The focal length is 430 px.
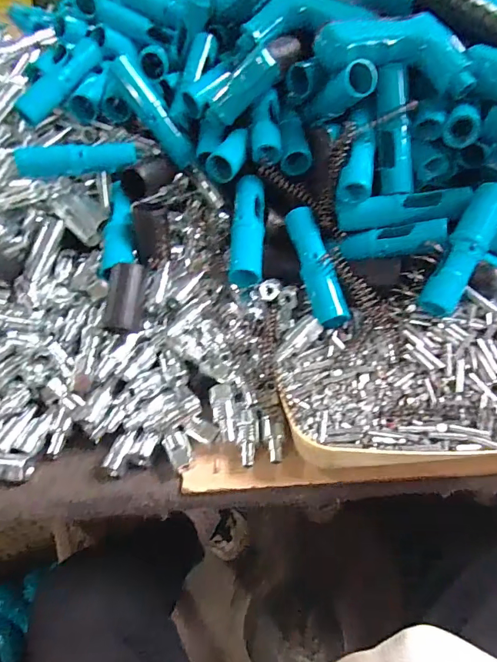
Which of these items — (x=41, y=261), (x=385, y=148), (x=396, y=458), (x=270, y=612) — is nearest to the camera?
(x=396, y=458)

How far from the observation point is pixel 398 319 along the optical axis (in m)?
0.383

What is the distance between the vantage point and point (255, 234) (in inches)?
16.80

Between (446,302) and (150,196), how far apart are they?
0.318 metres

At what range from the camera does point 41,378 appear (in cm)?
43.6

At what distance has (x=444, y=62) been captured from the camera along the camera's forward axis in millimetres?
396

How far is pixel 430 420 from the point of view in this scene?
341 mm

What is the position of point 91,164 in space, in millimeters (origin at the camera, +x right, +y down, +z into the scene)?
(-174, -183, 476)

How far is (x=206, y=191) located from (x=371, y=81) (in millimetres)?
202

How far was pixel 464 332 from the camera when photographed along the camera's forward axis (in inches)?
14.35

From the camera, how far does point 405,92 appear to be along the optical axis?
42.5 cm

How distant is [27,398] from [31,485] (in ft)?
0.290

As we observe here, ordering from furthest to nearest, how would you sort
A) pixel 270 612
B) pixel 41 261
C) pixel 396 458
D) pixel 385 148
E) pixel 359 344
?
pixel 270 612 → pixel 41 261 → pixel 385 148 → pixel 359 344 → pixel 396 458

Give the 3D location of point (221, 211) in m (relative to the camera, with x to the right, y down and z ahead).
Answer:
(-0.029, -0.132, 0.473)

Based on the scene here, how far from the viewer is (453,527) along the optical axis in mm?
521

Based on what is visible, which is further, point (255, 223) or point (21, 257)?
point (21, 257)

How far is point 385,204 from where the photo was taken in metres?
0.410

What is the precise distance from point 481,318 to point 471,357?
1.63 inches

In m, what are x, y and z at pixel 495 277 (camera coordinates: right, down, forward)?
(0.219, -0.048, 0.379)

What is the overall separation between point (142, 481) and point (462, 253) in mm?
343

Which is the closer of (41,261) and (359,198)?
(359,198)

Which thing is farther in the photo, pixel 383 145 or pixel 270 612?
pixel 270 612

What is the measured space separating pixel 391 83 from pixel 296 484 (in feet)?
1.296
